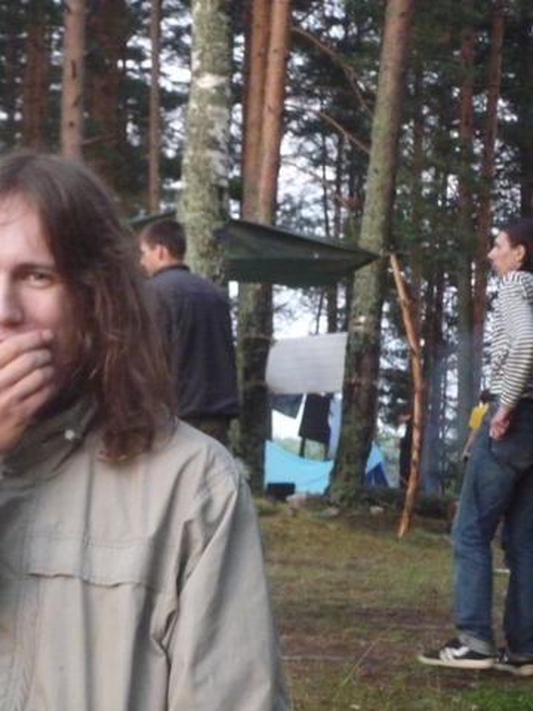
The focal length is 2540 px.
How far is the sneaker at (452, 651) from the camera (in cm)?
1010.0
